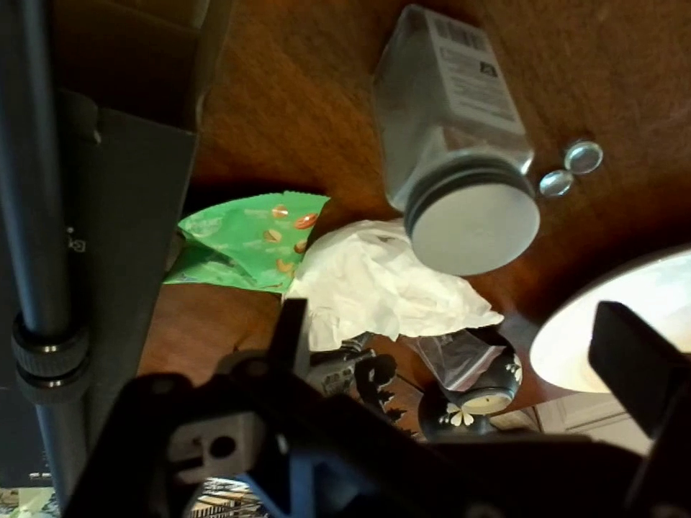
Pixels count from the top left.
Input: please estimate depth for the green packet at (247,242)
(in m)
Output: approx. 0.304 metres
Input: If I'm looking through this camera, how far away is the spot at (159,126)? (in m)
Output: approx. 0.184 metres
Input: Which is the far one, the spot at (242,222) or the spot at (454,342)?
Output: the spot at (454,342)
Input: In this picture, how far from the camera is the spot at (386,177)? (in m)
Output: approx. 0.199 metres
